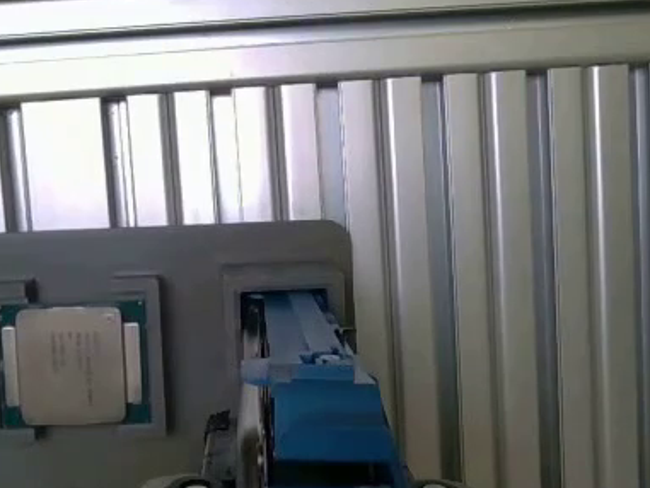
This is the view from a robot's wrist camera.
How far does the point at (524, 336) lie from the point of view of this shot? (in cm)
Somewhere near 27.4 centimeters.
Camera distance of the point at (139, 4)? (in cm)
Roughly 24.8 centimeters.
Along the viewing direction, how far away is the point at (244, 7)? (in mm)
Its depth is about 253 millimeters.
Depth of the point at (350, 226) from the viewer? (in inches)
Around 10.3 inches.
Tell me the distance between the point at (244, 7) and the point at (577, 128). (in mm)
~137 millimeters
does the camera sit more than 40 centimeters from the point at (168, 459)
No.
